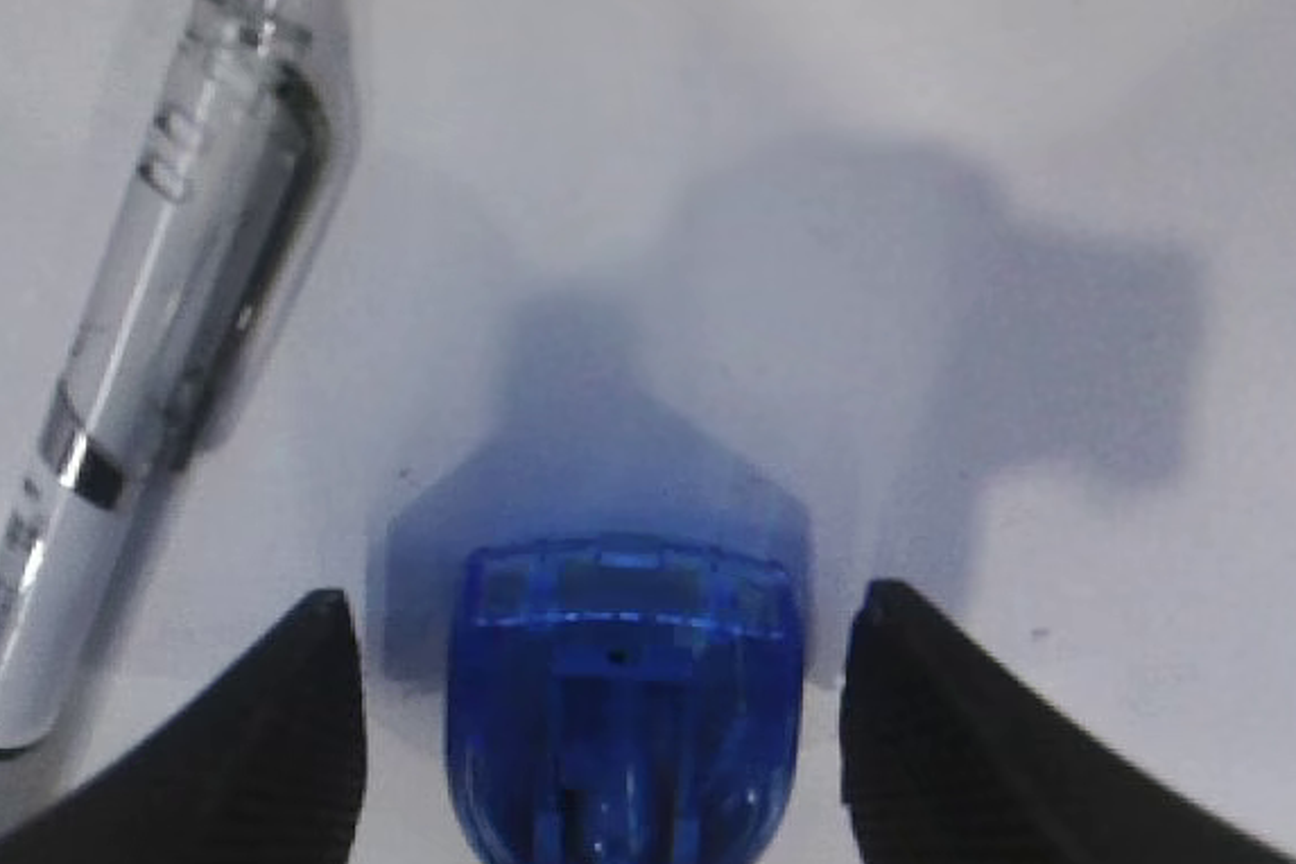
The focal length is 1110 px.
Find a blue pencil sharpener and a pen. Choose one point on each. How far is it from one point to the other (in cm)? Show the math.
Blue pencil sharpener: pixel (625, 697), depth ≈ 11.5 cm
Pen: pixel (231, 161), depth ≈ 10.6 cm
Gap across the image ≈ 6.5 cm
Depth gap = 11.5 - 10.6 = 0.9 cm
Total distance = √(gap across the image² + depth gap²) = √(6.5² + 0.9²) = 6.6 cm
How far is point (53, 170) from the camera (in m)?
0.114
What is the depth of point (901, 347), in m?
0.120
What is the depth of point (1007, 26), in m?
0.111
